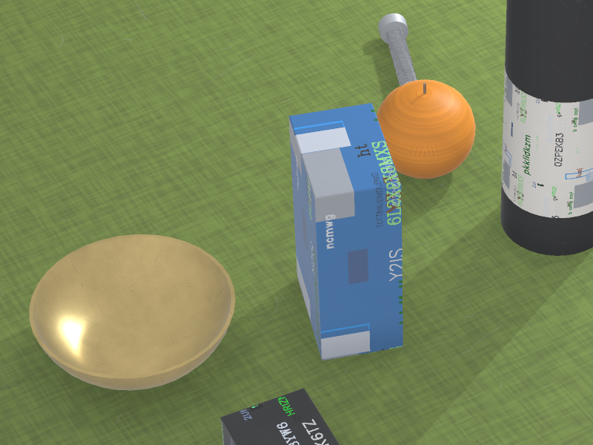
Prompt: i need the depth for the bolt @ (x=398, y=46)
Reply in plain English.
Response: 1.96 metres.

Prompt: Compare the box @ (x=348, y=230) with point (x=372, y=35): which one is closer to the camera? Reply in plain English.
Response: It looks like the box @ (x=348, y=230) is nearer.

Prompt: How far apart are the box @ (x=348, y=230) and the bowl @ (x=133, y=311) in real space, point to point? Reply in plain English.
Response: Roughly 0.21 metres.

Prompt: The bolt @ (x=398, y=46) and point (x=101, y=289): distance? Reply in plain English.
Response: About 0.38 metres, straight-line.

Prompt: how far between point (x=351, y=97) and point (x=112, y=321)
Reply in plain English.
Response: Straight line: 0.33 metres.

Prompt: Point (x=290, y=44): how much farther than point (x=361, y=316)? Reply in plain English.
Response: 0.31 metres, approximately.

